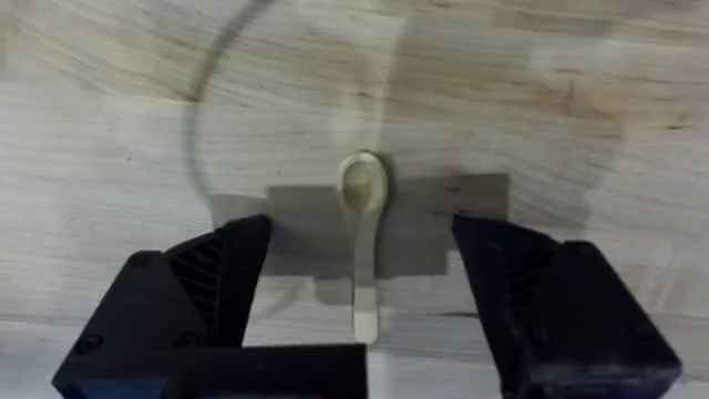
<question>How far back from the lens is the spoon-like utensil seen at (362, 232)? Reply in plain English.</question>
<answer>The distance between the lens and the spoon-like utensil seen at (362, 232) is 20.8 centimeters.</answer>
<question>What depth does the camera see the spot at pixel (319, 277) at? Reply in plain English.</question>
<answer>The camera depth at the spot at pixel (319, 277) is 22.2 centimeters.</answer>
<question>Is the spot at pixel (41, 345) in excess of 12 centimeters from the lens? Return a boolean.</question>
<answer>true</answer>
